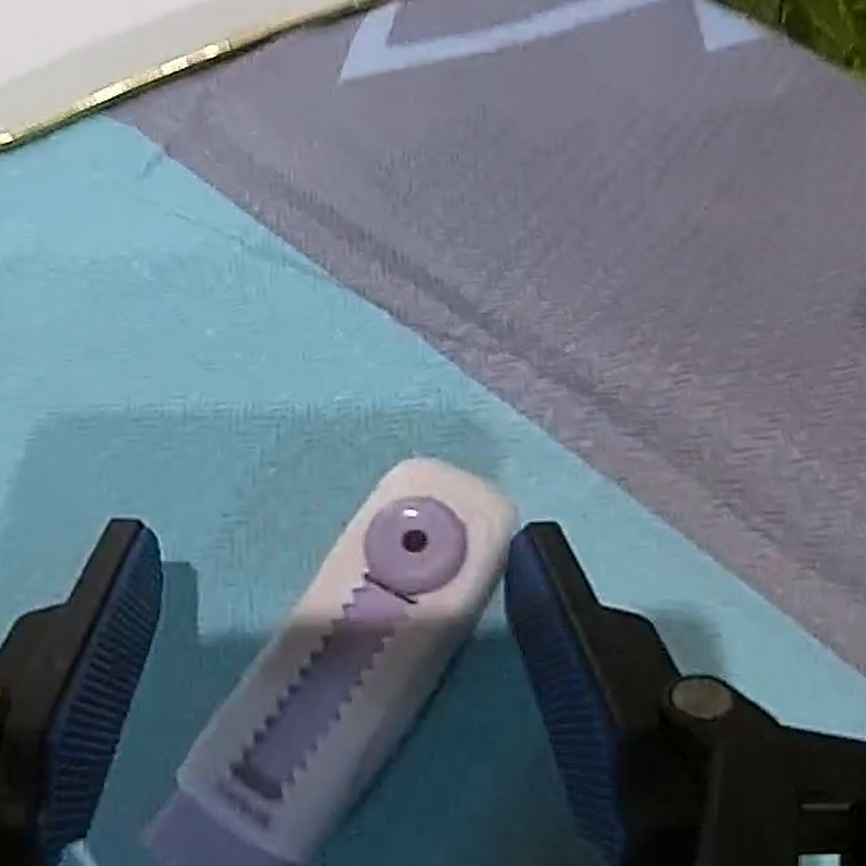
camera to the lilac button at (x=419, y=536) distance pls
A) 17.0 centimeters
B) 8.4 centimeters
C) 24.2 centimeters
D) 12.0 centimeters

D)

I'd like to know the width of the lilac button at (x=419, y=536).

1.5 centimeters

